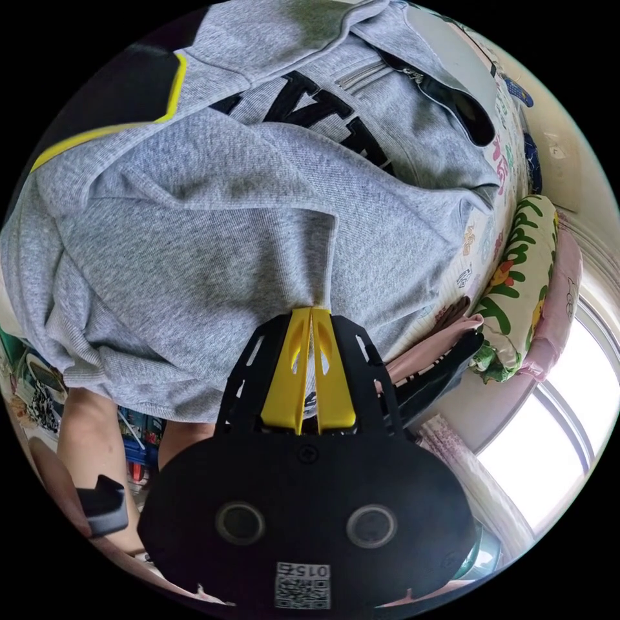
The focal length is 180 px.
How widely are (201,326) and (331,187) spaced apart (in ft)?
0.52

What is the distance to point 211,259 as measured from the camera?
4.75 inches

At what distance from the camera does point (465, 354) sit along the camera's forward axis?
325 millimetres

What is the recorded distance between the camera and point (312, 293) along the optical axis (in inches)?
6.69

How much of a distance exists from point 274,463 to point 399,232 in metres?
0.23

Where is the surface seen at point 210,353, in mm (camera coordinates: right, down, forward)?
(-91, 36, 147)

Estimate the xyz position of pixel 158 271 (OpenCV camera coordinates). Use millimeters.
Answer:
(-113, -31, 103)

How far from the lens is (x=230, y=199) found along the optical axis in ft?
0.29

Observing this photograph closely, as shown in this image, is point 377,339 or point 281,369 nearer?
point 281,369

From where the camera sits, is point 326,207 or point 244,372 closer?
point 244,372

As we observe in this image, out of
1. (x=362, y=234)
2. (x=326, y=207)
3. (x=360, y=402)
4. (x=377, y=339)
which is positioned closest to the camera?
(x=360, y=402)

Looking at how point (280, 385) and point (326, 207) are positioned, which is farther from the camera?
point (326, 207)

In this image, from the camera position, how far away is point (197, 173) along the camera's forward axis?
0.262 ft

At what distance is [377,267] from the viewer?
191 mm

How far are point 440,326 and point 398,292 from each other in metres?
0.26

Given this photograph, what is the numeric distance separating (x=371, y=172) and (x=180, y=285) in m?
0.16

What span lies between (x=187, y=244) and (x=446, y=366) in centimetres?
49.0

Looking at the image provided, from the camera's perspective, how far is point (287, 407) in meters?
0.06

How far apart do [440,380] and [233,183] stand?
1.574 feet

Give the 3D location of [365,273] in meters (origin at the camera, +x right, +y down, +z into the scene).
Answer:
(0.057, -0.043, 0.184)

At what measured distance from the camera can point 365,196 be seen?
5.74 inches

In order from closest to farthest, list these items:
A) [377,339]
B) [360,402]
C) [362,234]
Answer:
[360,402] → [362,234] → [377,339]

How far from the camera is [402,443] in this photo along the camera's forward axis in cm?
4.5
